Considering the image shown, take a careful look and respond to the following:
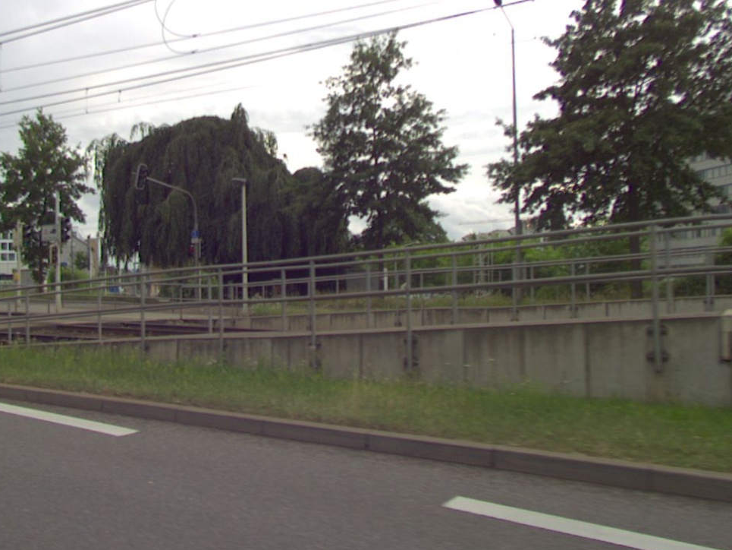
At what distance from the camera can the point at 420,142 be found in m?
32.1

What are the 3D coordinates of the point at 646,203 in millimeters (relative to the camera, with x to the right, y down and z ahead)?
(11170, -2885, 33395)

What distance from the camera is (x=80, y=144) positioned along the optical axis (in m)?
41.6

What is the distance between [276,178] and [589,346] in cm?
3131

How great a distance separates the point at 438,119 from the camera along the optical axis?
31333mm

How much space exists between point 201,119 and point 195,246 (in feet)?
27.6

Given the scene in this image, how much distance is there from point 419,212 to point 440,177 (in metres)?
2.25

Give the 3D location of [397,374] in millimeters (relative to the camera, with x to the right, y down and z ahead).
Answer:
(314, 1050, 8533)

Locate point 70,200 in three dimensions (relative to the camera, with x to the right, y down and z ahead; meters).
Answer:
(-16.97, -4.16, 41.44)

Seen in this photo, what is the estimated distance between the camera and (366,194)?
114ft

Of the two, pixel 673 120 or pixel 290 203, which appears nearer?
pixel 673 120

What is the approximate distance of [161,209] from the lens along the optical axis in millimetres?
35164

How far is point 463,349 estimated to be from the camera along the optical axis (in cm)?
834

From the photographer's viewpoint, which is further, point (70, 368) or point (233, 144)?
point (233, 144)

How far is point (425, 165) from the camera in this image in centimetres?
3119

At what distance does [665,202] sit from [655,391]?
27.6 m

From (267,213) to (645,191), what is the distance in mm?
16719

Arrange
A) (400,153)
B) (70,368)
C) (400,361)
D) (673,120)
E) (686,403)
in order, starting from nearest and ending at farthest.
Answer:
(686,403) → (400,361) → (70,368) → (673,120) → (400,153)

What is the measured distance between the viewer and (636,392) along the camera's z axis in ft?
25.1

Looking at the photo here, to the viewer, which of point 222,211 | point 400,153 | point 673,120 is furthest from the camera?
point 222,211

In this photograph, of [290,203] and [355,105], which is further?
[290,203]

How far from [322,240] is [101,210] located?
40.4 ft

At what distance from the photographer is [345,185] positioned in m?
32.7
